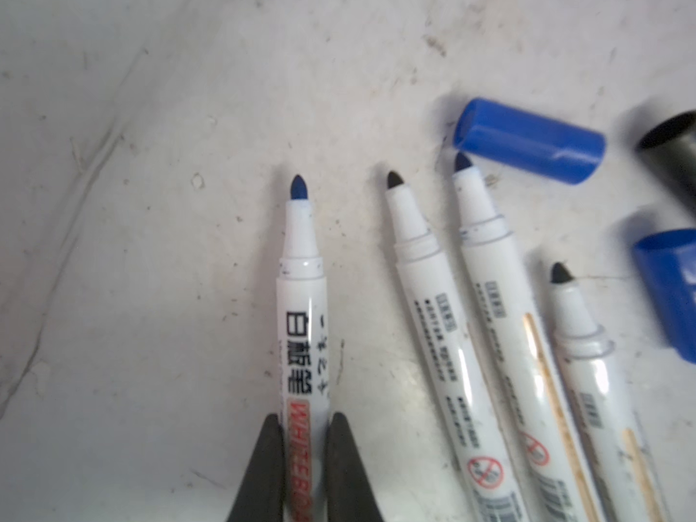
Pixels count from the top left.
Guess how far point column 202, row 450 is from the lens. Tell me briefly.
The camera is 101 mm from point column 202, row 450.
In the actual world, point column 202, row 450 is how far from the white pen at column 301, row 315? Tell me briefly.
Just about 57 mm.
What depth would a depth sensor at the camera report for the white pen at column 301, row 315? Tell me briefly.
I'd say 85 mm.
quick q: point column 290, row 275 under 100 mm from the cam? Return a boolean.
True
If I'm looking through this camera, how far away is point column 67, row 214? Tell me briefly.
The depth is 89 mm.
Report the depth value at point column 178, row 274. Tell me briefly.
Point column 178, row 274 sits about 95 mm away.
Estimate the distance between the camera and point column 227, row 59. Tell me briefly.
I'd say 90 mm.
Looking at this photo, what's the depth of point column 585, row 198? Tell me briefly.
Its depth is about 105 mm.
